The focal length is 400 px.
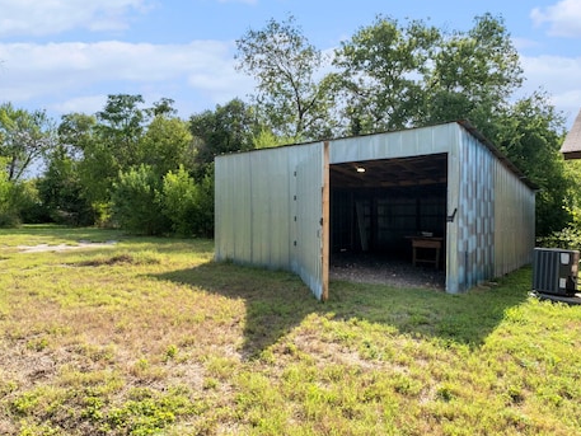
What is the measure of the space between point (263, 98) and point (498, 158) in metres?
15.2

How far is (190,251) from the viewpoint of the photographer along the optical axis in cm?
991

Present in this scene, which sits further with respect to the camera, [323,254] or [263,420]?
[323,254]

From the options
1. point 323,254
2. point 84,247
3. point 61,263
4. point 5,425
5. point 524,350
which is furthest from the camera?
point 84,247

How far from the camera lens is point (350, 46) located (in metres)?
19.5

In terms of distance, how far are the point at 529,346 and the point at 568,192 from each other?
12.0 metres

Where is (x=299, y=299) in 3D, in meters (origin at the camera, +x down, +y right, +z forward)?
(1.01, 0.10, 4.97)

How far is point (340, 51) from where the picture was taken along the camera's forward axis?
65.0ft

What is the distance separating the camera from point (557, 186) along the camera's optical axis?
1345 cm

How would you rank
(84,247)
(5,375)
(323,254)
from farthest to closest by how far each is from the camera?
(84,247)
(323,254)
(5,375)

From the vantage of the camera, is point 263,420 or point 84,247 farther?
point 84,247

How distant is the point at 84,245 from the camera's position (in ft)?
36.1

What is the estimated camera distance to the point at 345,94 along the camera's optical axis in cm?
1991

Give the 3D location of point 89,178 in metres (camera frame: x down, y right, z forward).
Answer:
(-2.11, -10.74, 20.60)

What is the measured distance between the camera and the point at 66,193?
22196 millimetres

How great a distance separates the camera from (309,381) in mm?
2718

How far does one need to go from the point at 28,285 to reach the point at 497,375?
230 inches

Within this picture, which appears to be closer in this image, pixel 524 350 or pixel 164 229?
pixel 524 350

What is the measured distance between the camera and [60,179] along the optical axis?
74.3 feet

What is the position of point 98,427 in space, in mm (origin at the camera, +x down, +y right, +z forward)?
(1152, -1059, 2157)

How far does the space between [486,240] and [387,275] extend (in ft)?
5.54

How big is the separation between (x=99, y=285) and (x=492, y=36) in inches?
781

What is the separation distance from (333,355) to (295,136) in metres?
16.8
